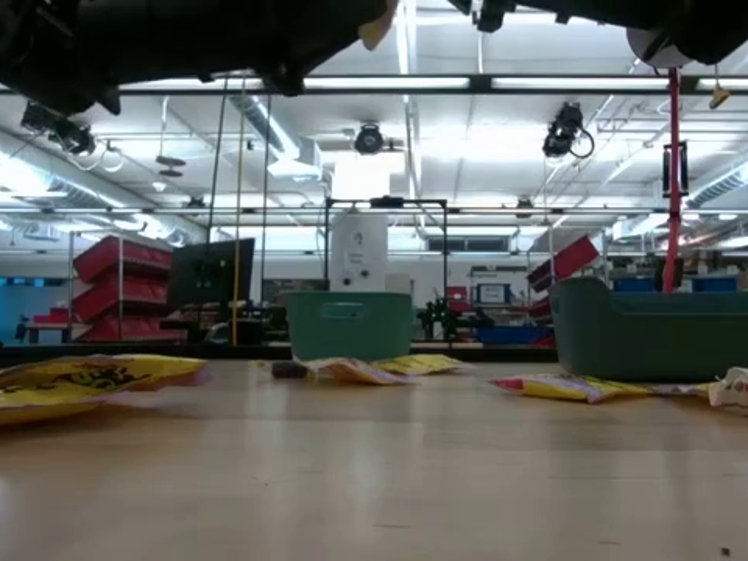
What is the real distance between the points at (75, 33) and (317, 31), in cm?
15.8
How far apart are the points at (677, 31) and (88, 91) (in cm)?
40.0
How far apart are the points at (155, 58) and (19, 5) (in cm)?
8.6
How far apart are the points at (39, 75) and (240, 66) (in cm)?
13.2
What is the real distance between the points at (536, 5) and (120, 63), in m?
0.295
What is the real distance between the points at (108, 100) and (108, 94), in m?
0.004
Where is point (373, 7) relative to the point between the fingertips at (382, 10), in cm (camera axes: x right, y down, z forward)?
-0.6, 0.5, -1.4
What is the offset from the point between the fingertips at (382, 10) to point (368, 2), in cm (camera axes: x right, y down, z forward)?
-0.9, 0.2, -1.5
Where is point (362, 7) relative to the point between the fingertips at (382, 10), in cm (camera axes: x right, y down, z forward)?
-1.3, 0.7, -1.7
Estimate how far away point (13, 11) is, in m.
0.332
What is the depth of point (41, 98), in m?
0.369
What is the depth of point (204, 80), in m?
0.390
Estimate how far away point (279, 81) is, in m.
0.429
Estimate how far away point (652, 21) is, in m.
0.356
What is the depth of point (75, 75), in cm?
34.1
